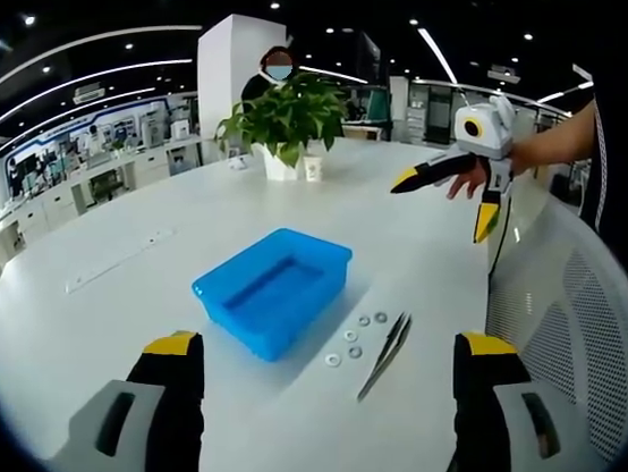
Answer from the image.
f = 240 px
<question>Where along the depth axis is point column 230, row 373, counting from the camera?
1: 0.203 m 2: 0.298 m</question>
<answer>1: 0.203 m</answer>
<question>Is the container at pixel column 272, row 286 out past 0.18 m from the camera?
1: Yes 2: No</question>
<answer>1: Yes</answer>
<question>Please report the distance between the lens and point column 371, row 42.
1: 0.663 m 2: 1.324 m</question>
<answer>2: 1.324 m</answer>
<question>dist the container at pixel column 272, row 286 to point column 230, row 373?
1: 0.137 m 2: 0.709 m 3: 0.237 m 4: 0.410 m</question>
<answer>1: 0.137 m</answer>
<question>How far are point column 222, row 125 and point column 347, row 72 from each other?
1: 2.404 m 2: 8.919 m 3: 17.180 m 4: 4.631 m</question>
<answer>4: 4.631 m</answer>
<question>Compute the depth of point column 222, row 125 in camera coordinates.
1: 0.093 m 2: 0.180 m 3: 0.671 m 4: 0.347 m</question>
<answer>3: 0.671 m</answer>
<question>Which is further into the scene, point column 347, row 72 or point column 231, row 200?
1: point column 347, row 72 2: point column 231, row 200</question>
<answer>1: point column 347, row 72</answer>
